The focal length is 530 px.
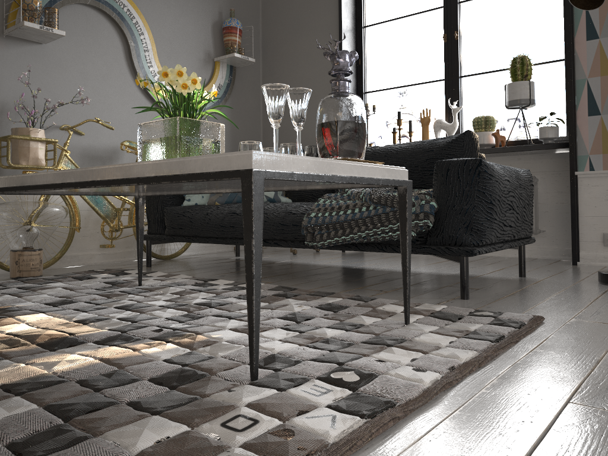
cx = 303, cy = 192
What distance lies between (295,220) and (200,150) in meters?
0.97

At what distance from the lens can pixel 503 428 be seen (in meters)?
0.90

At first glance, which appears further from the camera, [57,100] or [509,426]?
[57,100]

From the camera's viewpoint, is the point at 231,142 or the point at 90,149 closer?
the point at 90,149

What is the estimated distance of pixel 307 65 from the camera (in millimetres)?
4780

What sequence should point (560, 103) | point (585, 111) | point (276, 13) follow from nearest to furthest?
1. point (585, 111)
2. point (276, 13)
3. point (560, 103)

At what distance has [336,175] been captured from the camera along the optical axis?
1340 millimetres

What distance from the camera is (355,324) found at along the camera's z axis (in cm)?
165

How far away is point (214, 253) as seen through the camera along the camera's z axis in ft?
14.7

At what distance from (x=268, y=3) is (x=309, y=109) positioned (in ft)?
3.94

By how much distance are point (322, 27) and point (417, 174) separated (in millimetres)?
2350

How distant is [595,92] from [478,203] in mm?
1761

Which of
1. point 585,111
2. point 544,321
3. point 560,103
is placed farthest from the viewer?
point 560,103

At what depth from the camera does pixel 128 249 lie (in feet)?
12.9

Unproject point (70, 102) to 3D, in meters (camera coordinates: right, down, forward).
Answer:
(-1.51, -0.58, 3.40)

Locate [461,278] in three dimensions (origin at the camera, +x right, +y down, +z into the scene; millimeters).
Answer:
(647, 357, 2164)

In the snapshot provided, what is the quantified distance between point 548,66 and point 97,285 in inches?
1375

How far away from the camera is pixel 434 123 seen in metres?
4.07

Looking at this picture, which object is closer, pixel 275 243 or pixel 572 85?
pixel 275 243

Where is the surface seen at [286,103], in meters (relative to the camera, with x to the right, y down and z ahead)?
(-0.16, -0.83, 4.93)

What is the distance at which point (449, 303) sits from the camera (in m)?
2.08

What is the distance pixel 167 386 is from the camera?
1081 millimetres

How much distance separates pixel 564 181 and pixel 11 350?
3522 millimetres
